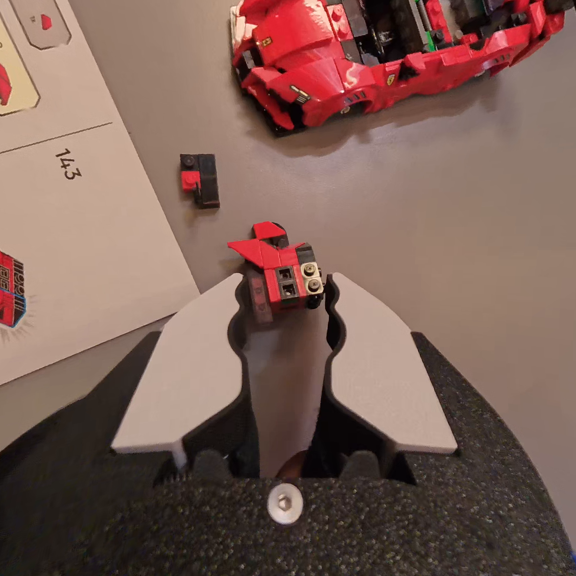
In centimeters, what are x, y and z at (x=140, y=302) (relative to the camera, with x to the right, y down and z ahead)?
(-6.9, 0.7, 14.0)

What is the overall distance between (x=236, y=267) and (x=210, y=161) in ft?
0.17

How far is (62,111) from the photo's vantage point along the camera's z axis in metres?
0.14

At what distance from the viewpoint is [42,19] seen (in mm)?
135

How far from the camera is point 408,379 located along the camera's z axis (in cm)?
7.7

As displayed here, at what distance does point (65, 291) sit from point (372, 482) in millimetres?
143

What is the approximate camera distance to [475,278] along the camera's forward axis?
179 mm

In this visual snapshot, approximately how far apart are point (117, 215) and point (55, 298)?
0.04m

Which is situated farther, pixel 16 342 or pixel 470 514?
pixel 16 342

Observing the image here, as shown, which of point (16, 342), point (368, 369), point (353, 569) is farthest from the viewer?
point (16, 342)

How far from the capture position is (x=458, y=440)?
0.205 feet

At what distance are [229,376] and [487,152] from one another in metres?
0.20

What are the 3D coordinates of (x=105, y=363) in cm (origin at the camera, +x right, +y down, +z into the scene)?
(-8.3, 3.5, 13.6)

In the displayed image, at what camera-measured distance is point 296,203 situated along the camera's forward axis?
158 millimetres

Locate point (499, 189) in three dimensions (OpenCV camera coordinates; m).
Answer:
(0.130, -0.060, 0.186)

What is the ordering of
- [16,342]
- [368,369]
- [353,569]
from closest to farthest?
[353,569]
[368,369]
[16,342]

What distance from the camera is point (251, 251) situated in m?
0.14

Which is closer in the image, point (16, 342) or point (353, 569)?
point (353, 569)

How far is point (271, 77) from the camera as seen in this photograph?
0.14m

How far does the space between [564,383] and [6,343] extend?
0.31 m

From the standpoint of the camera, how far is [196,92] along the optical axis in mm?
150

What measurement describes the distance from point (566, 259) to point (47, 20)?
30.9 centimetres

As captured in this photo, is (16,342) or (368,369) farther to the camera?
(16,342)
